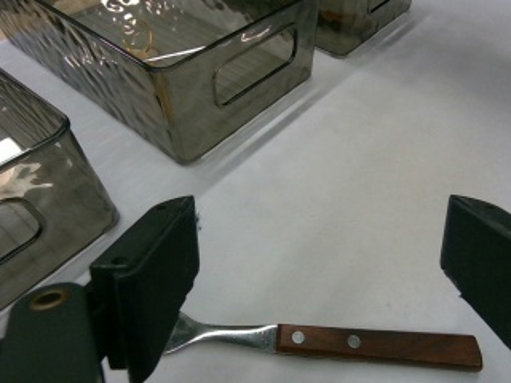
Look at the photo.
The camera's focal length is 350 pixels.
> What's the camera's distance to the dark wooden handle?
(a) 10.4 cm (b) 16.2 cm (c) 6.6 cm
(b)
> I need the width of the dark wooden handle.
1.3 cm
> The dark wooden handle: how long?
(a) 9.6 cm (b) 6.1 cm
(a)
